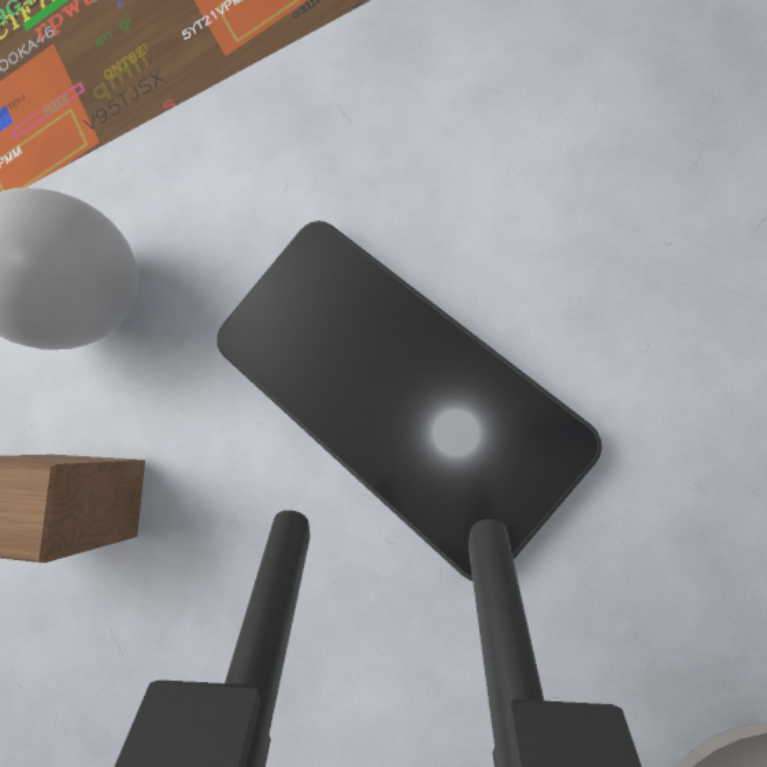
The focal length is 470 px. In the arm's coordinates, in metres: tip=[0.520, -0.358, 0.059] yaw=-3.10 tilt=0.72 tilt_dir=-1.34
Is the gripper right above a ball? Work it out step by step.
Ball: at (60, 270)
Going straight down, the gripper lands at: (415, 503)
Offset right in the image ≈ -0.131 m
Offset up in the image ≈ 0.084 m
Image right, in the arm's axes = (cos(yaw), sin(yaw)) = (cos(-3.10), sin(-3.10)) = (-0.999, -0.042)
Image up, in the arm's axes = (-sin(yaw), cos(yaw)) = (0.042, -0.999)
Move = offset right × image right + offset up × image up = -0.131 × (-0.999, -0.042) + 0.084 × (0.042, -0.999) = (0.134, -0.078) m
Target = tip + move = (0.520, -0.358) + (0.134, -0.078) = (0.654, -0.436) m
Distance to move = √(0.134² + (-0.078)²) = 0.155 m
Lined up (within 0.02 m)? 0.155 ≥ 0.02, so no
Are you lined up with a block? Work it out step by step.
Block: at (66, 504)
Going straight down, the gripper lands at: (415, 503)
Offset right in the image ≈ -0.127 m
Offset up in the image ≈ -0.004 m
Image right, in the arm's axes = (cos(yaw), sin(yaw)) = (cos(-3.10), sin(-3.10)) = (-0.999, -0.042)
Image up, in the arm's axes = (-sin(yaw), cos(yaw)) = (0.042, -0.999)
Move = offset right × image right + offset up × image up = -0.127 × (-0.999, -0.042) + (-0.004) × (0.042, -0.999) = (0.127, 0.009) m
Target = tip + move = (0.520, -0.358) + (0.127, 0.009) = (0.647, -0.349) m
Distance to move = √(0.127² + 0.009²) = 0.127 m
Lined up (within 0.02 m)? 0.127 ≥ 0.02, so no
